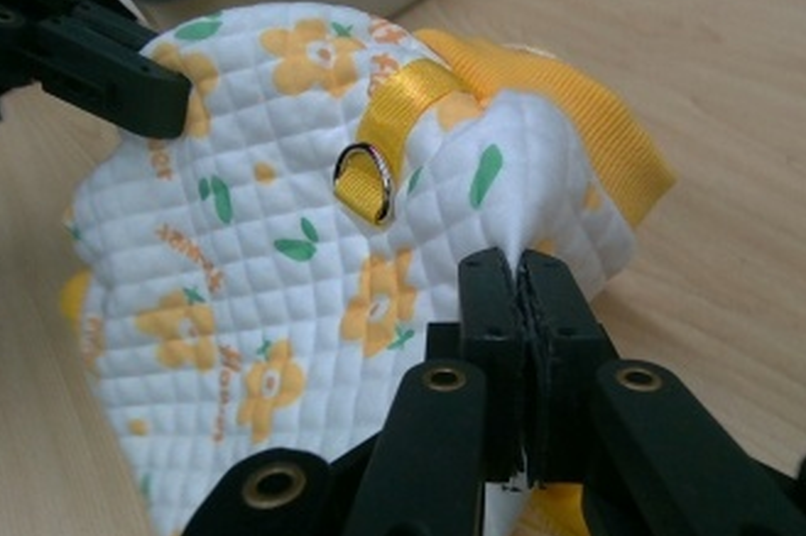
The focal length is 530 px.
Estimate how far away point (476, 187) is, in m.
0.12
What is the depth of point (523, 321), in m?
0.09
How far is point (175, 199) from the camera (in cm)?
17.7
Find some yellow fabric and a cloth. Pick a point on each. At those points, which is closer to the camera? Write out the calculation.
Yellow fabric: pixel (493, 67), depth ≈ 15.5 cm
Cloth: pixel (256, 299), depth ≈ 17.6 cm
Comparison: 15.5 < 17.6
Closer: yellow fabric
